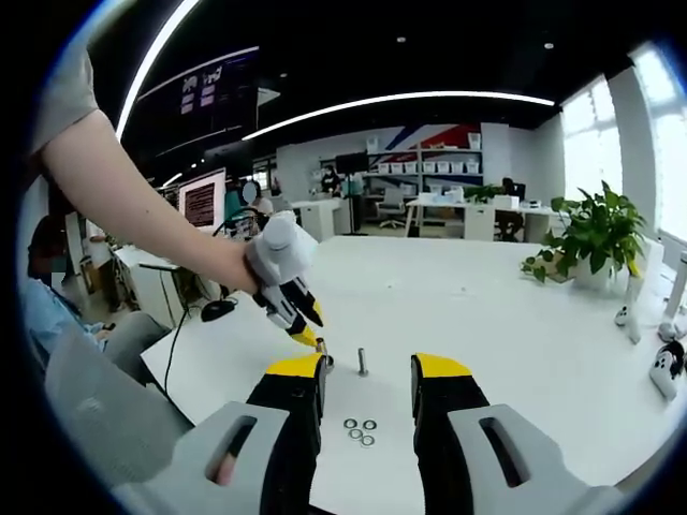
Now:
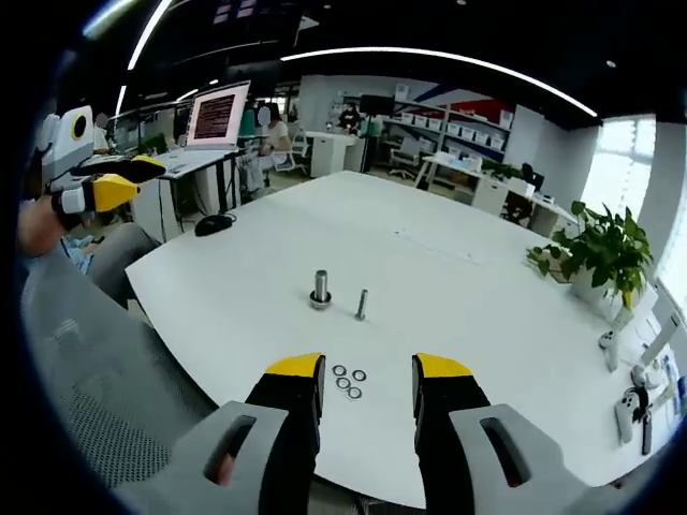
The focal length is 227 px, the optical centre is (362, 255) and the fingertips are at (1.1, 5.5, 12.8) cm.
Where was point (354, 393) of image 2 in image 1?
[367, 441]
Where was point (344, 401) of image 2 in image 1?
[356, 449]
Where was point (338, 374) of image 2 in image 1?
[350, 427]
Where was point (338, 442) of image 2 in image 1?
[350, 485]
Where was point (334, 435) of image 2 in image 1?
[346, 478]
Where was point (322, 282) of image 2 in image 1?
[321, 348]
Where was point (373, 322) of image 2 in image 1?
[375, 375]
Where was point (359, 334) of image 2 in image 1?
[364, 389]
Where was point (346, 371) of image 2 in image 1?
[357, 423]
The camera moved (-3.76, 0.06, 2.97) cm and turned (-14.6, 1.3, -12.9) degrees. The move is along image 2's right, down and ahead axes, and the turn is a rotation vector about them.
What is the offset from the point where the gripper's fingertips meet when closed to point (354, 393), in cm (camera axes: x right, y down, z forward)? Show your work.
Same point in image 1: (367, 441)
Lens distortion: too large to triangulate
Estimated depth ~ 25.0 cm
Right of the camera ~ -1.0 cm
Down from the camera ~ 17.6 cm
From the fingertips = (right, down, depth) - fingertips = (-1.0, 17.6, 25.0) - (1.1, 5.5, 12.8) = (-2.1, 12.1, 12.2) cm
Between the fingers? no
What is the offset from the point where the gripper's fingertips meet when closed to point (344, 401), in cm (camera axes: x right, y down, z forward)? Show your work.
Same point in image 1: (356, 449)
Lens distortion: too large to triangulate
Estimated depth ~ 23.8 cm
Right of the camera ~ -2.4 cm
Down from the camera ~ 18.1 cm
From the fingertips = (right, down, depth) - fingertips = (-2.4, 18.1, 23.8) - (1.1, 5.5, 12.8) = (-3.5, 12.6, 11.0) cm
Between the fingers? no
